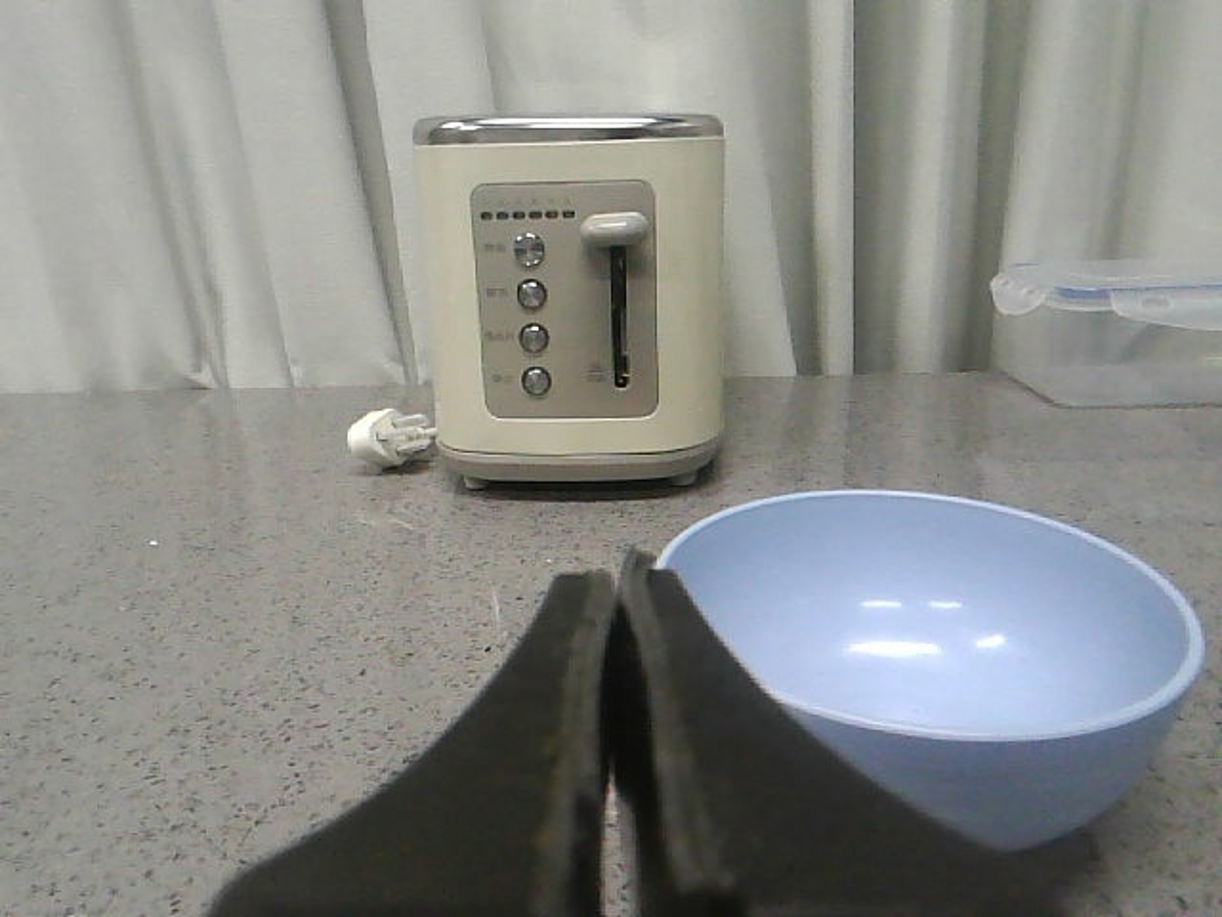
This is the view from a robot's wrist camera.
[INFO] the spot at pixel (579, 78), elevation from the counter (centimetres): 21
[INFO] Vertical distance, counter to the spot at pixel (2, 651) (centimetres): 0
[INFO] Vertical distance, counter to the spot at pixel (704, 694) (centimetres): 12
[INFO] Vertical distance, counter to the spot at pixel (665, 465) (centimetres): 2
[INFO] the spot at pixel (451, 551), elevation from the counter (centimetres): 0
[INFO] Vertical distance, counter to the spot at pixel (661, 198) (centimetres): 15
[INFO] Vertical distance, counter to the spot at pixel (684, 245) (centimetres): 12
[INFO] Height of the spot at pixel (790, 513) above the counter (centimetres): 5
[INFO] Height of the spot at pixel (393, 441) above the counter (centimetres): 2
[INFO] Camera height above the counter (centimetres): 17
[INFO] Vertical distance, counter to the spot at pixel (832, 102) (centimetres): 19
